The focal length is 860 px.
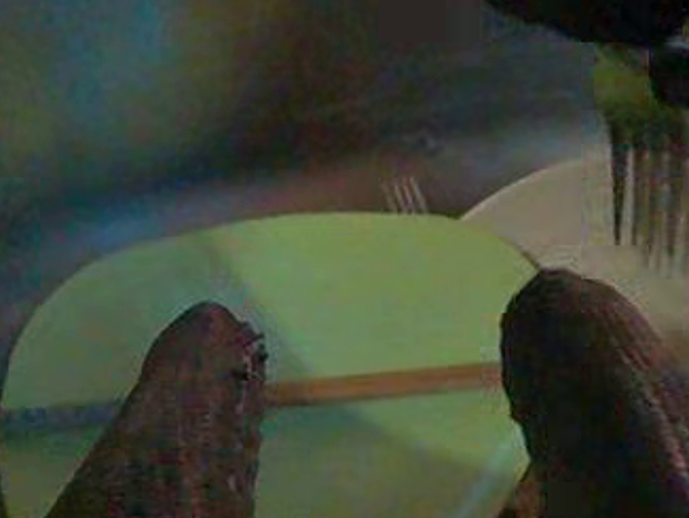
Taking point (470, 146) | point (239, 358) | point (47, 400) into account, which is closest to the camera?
point (239, 358)

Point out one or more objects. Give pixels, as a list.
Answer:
- fork [645, 144]

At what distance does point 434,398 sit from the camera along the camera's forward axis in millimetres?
326

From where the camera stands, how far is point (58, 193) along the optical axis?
39.5cm

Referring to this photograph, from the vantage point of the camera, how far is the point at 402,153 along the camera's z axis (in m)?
0.51

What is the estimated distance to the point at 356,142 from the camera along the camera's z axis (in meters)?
0.49

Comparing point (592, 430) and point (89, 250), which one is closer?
point (592, 430)

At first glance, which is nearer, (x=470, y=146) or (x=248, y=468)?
(x=248, y=468)

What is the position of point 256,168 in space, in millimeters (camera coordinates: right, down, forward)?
(-48, -48, 463)

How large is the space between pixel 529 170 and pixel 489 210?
127 millimetres

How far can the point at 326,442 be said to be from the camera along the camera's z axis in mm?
317

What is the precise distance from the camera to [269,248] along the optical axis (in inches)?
16.49

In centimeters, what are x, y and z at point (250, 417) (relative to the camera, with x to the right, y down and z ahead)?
(-1.0, 1.6, 8.5)

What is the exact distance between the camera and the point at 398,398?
330 mm

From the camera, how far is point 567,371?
8.5 centimetres

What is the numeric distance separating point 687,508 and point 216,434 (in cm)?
3.9

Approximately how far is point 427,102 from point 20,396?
0.912 feet

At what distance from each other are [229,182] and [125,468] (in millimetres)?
394
